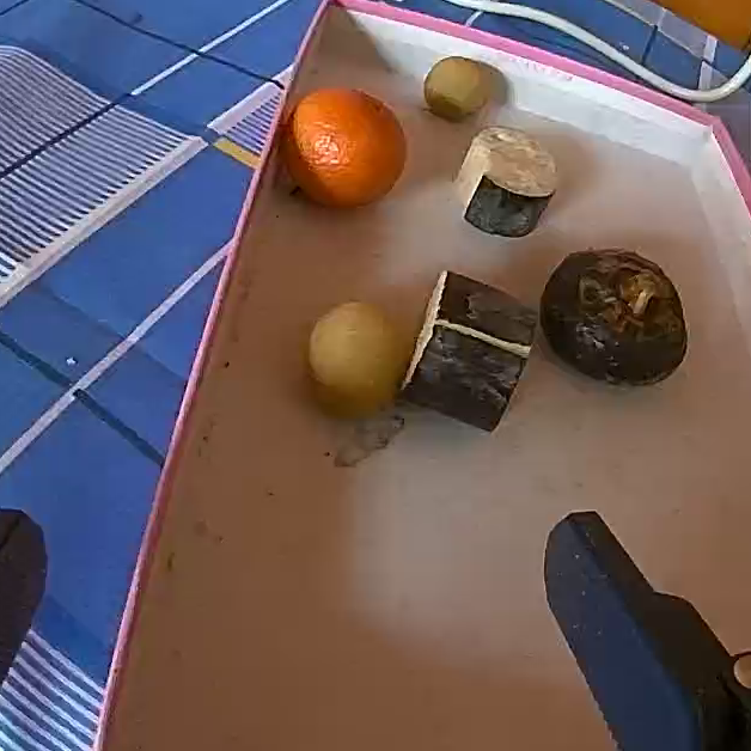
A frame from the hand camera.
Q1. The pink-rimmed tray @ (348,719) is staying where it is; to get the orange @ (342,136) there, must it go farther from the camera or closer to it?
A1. closer

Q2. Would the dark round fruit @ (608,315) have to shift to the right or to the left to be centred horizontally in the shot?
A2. left

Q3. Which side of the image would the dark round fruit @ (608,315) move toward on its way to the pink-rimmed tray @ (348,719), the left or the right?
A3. left

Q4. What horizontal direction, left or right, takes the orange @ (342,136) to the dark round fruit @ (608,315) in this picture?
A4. right

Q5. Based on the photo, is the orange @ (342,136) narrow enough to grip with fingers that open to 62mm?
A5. yep

